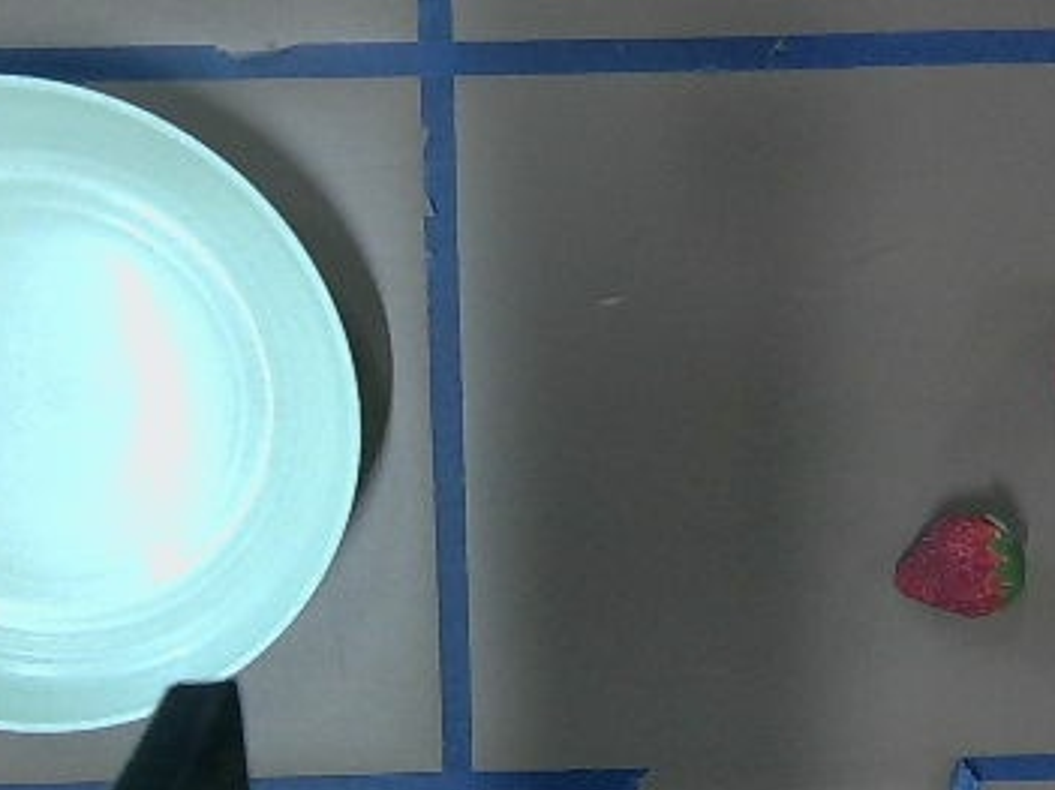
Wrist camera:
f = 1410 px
Should a rope on the strawberry located at (963,569) be pulled leftwards to centre it in the frame?
(1) yes
(2) no
Answer:
(1) yes
Would pulling the strawberry located at (963,569) to the left bring it closer to the centre of the photo?
(1) yes
(2) no
Answer:
(1) yes
